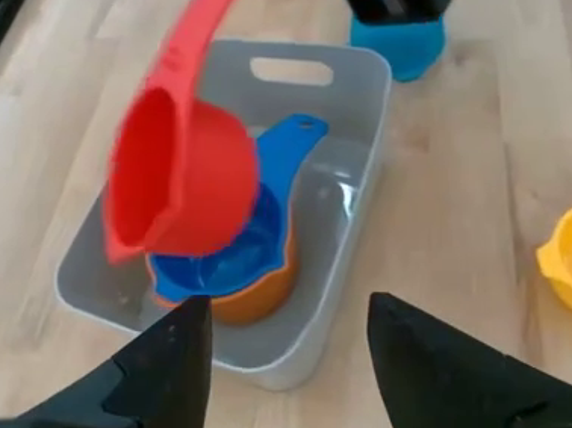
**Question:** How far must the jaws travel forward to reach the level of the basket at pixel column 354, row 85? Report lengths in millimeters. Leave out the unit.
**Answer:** 208

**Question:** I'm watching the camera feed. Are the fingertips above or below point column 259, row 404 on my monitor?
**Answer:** above

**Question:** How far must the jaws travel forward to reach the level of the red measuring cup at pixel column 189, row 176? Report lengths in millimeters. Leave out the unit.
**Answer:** 89

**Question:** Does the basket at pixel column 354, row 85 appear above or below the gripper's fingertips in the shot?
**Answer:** above

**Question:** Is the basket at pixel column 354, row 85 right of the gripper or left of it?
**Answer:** right

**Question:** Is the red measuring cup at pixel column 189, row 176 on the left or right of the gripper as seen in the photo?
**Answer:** left

